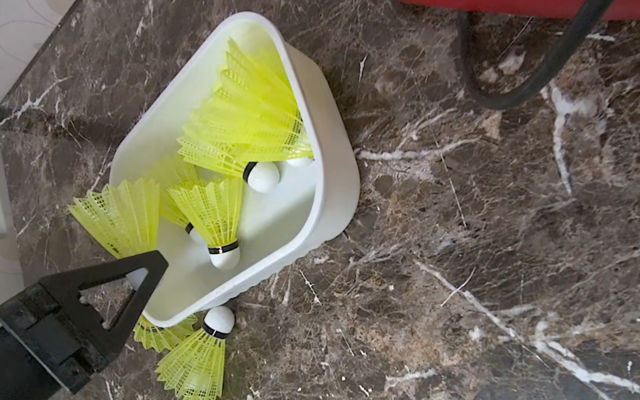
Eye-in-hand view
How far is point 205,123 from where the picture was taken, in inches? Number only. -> 13.1
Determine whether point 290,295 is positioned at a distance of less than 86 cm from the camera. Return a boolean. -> true
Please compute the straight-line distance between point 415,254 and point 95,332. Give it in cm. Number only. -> 22.0
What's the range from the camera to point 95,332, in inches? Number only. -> 11.3
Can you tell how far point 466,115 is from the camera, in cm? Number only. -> 27.5
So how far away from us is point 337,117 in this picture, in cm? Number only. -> 32.3
